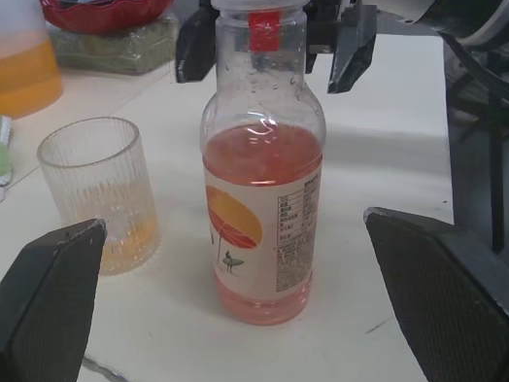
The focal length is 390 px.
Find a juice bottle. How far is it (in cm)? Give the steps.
Pixel: (262, 125)
Edge pixels: (201, 141), (323, 141)
Span in pixels = 323 - 201 = 122 px
Physical span ≈ 5.7 cm
Depth = focal length · physical span / span in pixels = 390 · 5.7 / 122 = 18.2 cm
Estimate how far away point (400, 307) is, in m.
0.084
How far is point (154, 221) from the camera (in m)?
0.288
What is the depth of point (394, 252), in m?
0.085
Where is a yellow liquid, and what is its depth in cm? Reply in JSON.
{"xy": [1, 75], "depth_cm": 47.9}
